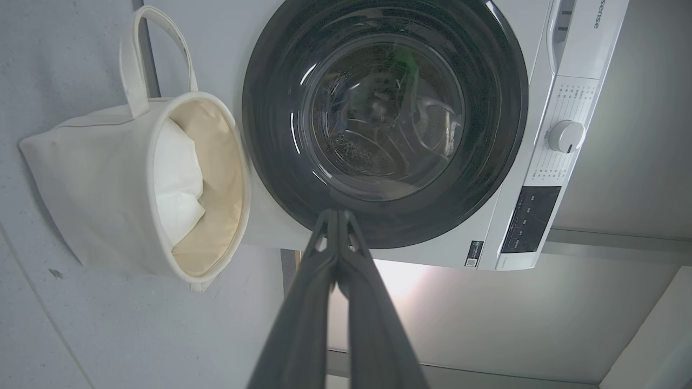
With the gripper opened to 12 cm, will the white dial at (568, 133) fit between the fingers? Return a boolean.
True
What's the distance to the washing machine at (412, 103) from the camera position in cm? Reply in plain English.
Relative to the camera, the washing machine at (412, 103) sits at a depth of 48.9 cm.
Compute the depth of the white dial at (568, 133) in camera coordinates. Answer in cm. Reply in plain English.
The camera sees the white dial at (568, 133) at a depth of 43.7 cm.
